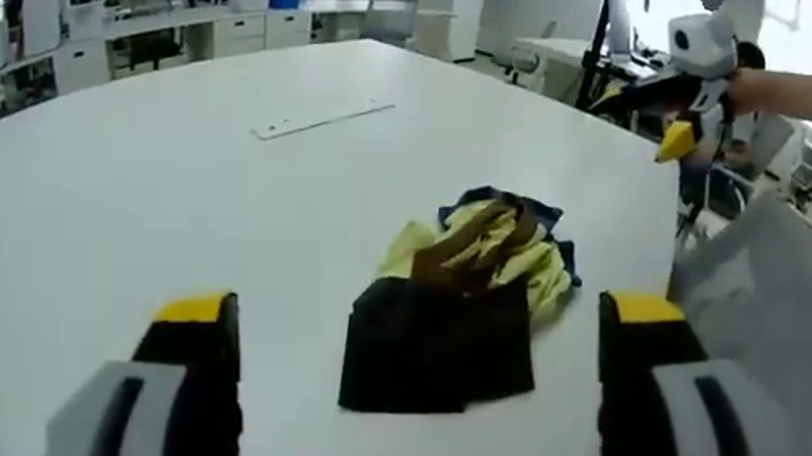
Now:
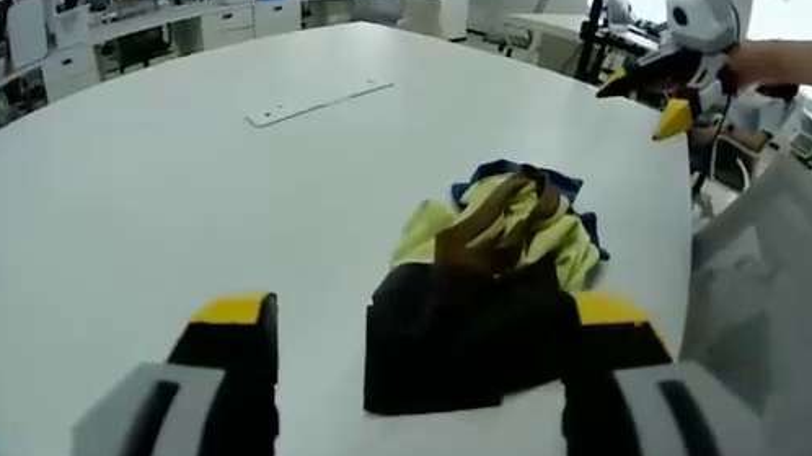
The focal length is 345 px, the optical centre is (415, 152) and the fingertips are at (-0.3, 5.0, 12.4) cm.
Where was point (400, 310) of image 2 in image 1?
[377, 319]
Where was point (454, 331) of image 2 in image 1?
[425, 341]
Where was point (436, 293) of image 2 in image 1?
[410, 306]
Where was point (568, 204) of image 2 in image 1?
[545, 232]
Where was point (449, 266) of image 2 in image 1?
[424, 282]
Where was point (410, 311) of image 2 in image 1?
[386, 321]
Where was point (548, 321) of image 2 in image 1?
[516, 338]
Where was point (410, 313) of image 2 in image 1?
[386, 322]
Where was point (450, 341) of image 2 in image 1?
[421, 349]
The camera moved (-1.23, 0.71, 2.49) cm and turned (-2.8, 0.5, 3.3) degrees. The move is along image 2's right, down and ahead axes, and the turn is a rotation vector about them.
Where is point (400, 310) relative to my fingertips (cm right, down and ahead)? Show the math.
Same point in image 1: (377, 319)
Lens distortion: too large to triangulate
Depth ≈ 19.7 cm
Right of the camera ≈ -0.9 cm
Down from the camera ≈ 9.8 cm
Offset = (right, down, depth) − fingertips = (-0.9, 9.8, 19.7) − (-0.3, 5.0, 12.4) = (-0.6, 4.8, 7.3) cm
Is that point where the fingertips would close? no
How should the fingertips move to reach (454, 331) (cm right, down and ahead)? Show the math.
Same point in image 1: (425, 341)
Lens distortion: too large to triangulate
Depth ≈ 19.3 cm
Right of the camera ≈ 2.4 cm
Down from the camera ≈ 11.2 cm
Offset = (right, down, depth) − fingertips = (2.4, 11.2, 19.3) − (-0.3, 5.0, 12.4) = (2.7, 6.2, 6.9) cm
Is that point where the fingertips would close? no
